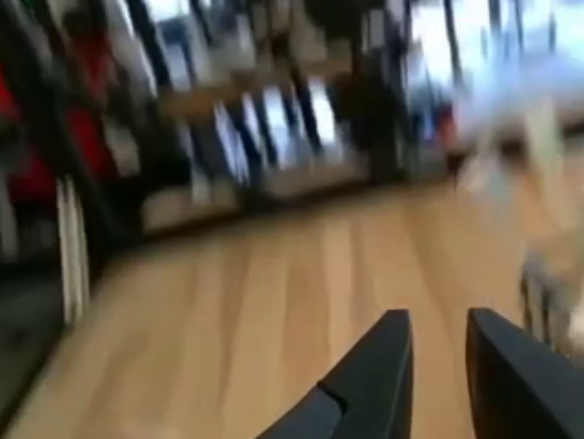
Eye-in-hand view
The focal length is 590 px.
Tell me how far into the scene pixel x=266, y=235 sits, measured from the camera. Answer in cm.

Approximately 74.0 cm.

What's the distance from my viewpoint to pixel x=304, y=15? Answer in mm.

About 519 mm.

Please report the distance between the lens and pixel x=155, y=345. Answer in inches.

23.1 in or so.

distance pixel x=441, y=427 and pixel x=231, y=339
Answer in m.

approx 0.233 m

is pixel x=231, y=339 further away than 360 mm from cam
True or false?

True

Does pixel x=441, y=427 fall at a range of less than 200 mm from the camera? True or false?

False

